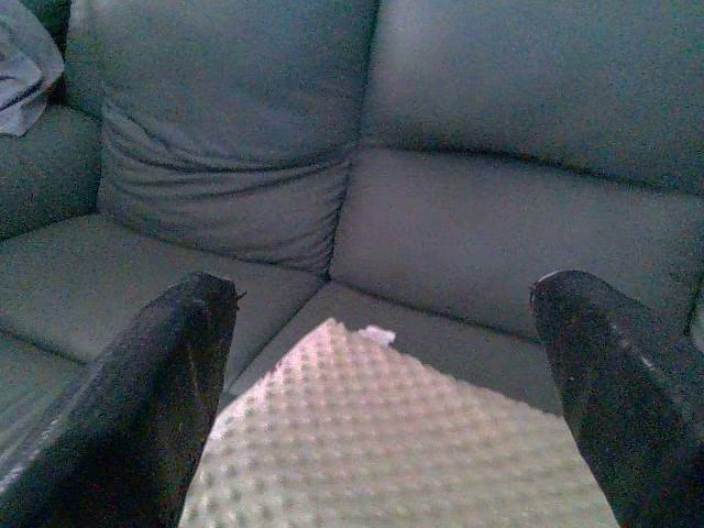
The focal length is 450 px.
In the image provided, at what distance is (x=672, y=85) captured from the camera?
547 millimetres

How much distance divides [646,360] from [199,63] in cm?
78.6

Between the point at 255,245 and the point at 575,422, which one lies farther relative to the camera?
the point at 255,245

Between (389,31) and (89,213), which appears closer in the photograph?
(389,31)

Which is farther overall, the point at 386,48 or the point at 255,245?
the point at 255,245

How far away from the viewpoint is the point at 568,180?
641mm

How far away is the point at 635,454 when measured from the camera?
0.067 meters

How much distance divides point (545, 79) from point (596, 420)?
61.5 cm

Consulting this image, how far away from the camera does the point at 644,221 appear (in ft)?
2.001

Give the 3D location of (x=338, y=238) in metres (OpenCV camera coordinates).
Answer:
(-0.026, -0.036, 0.781)

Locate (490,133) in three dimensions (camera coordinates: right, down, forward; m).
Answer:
(0.201, -0.183, 0.653)

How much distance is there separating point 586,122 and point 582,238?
0.515 feet

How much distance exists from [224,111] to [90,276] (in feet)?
1.152

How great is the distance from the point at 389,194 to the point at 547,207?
0.788ft

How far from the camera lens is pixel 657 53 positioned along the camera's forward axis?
541mm

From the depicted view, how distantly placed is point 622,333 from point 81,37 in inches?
44.45

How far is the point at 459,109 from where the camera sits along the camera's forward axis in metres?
0.651

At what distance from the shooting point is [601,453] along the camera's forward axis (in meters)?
0.076

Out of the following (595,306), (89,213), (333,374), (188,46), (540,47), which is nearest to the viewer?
(595,306)

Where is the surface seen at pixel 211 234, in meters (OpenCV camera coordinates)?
(-0.256, -0.043, 0.806)

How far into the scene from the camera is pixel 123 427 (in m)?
0.058

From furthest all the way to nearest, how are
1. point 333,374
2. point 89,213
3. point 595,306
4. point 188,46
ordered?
1. point 89,213
2. point 188,46
3. point 333,374
4. point 595,306

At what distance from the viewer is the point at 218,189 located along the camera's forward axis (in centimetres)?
78.7
